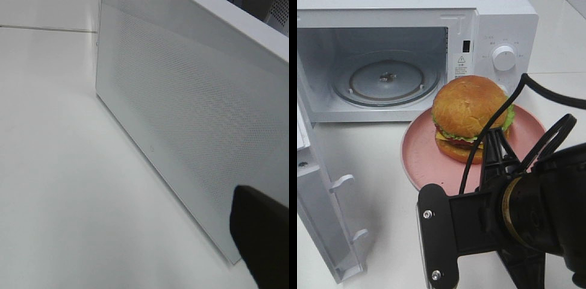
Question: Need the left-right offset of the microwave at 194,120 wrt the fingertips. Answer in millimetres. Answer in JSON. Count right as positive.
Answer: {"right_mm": 90}

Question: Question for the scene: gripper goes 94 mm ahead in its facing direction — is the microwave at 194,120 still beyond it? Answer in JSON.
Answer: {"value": true}

